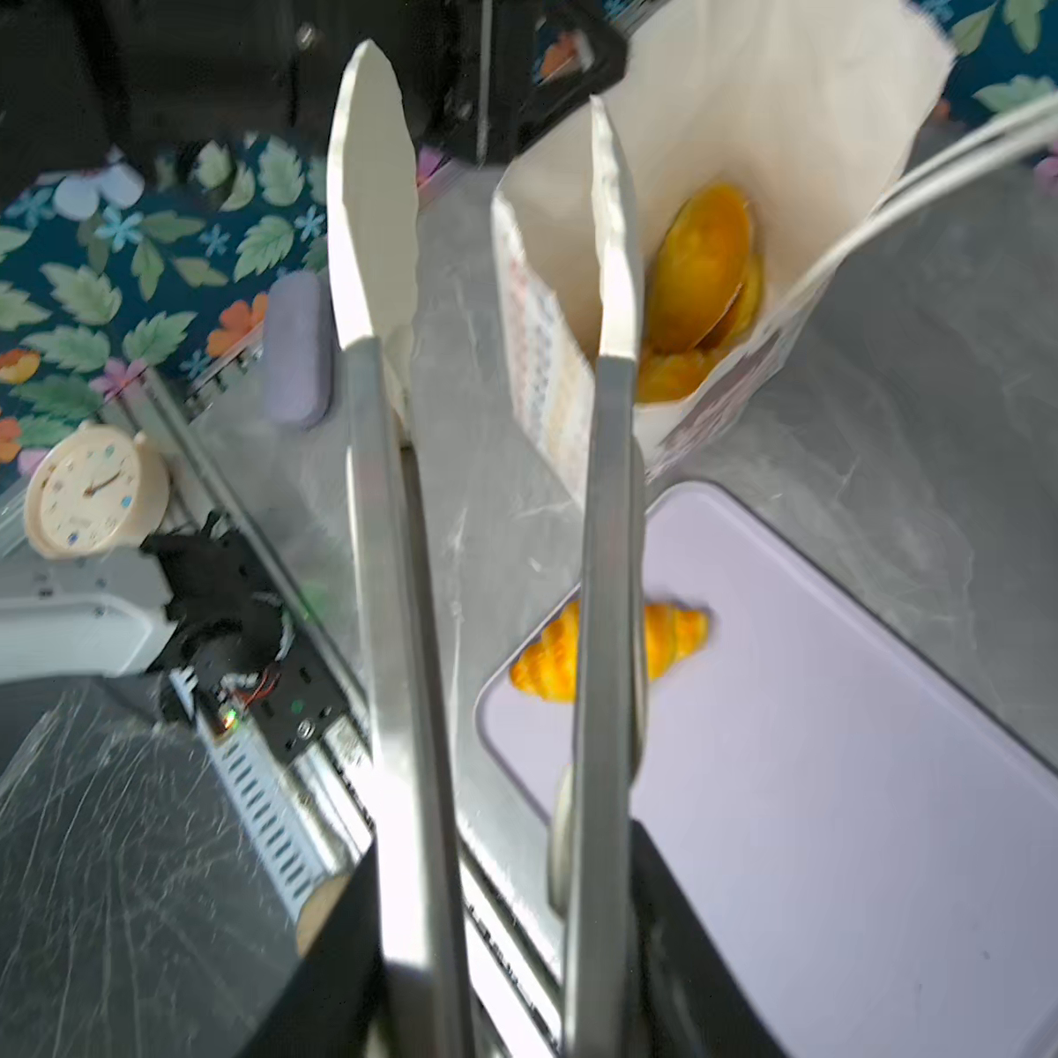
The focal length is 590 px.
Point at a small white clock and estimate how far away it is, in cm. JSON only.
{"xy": [100, 479], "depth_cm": 56.4}
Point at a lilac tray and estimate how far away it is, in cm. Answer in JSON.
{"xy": [923, 901], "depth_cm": 38.6}
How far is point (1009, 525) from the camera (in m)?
0.443
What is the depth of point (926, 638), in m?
0.432
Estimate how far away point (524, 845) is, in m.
0.441
